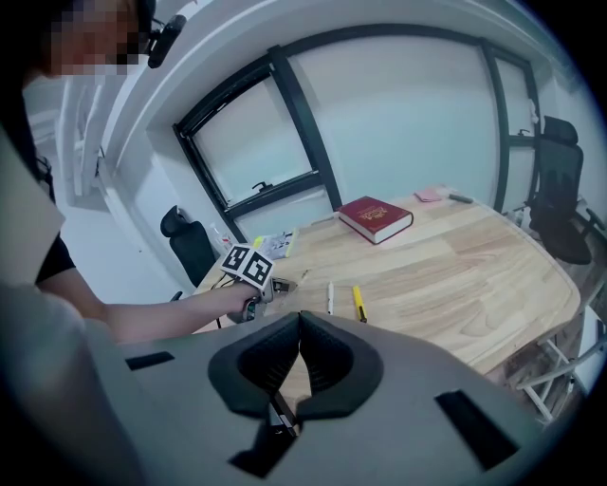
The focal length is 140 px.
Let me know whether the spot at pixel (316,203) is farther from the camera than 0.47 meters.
yes

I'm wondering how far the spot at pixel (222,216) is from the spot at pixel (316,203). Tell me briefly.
Best guess: 0.815 meters.

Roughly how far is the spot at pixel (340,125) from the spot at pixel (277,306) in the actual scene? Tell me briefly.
Roughly 1.046 meters in a straight line.

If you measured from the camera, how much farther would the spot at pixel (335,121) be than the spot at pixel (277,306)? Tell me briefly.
Around 0.350 meters deeper.

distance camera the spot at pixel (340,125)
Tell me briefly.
Estimated at 0.754 meters.

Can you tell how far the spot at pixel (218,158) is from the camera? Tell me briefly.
Maybe 0.957 meters.

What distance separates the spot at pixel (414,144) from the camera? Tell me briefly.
About 0.720 meters from the camera.

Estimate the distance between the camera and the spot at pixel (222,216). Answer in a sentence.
Its depth is about 1.154 meters.

